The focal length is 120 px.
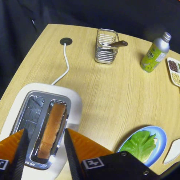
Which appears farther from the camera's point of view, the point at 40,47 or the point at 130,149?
the point at 40,47

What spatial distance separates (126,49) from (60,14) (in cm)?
52.3

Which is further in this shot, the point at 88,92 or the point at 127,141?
the point at 88,92

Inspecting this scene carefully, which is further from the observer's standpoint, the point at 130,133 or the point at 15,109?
the point at 130,133

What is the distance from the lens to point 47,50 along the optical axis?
45.9cm

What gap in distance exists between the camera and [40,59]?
436 millimetres

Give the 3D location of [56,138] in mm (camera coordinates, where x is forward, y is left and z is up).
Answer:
(164, 45, -85)

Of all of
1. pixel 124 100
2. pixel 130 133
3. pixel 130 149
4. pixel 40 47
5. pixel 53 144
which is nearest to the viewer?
pixel 53 144

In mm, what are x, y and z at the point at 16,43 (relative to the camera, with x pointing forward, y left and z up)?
(700, 518, 405)

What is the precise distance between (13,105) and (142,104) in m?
0.384

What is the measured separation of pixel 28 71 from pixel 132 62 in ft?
1.387

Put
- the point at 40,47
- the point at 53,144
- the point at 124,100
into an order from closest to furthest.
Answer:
the point at 53,144 → the point at 124,100 → the point at 40,47

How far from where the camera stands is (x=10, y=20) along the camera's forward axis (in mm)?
524

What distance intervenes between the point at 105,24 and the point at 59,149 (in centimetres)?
71.7

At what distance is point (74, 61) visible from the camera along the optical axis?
440 millimetres

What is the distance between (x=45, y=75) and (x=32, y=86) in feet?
0.749

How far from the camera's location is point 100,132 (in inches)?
13.25

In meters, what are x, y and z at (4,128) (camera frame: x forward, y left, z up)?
(0.149, 0.133, -0.079)

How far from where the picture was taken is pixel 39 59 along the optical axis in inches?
17.12

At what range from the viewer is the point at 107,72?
43.0cm

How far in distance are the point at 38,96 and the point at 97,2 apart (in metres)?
0.625

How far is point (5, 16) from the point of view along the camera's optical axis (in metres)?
0.471

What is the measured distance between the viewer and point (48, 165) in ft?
0.462
